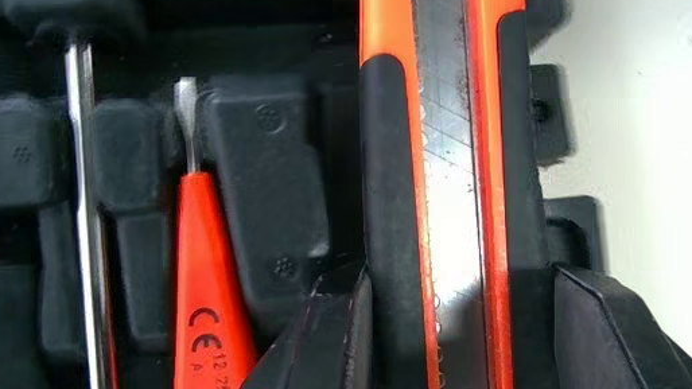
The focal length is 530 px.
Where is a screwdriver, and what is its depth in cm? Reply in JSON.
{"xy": [217, 353], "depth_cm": 9.0}
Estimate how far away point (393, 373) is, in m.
0.09
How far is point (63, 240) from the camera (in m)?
0.10
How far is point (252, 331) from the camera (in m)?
0.10
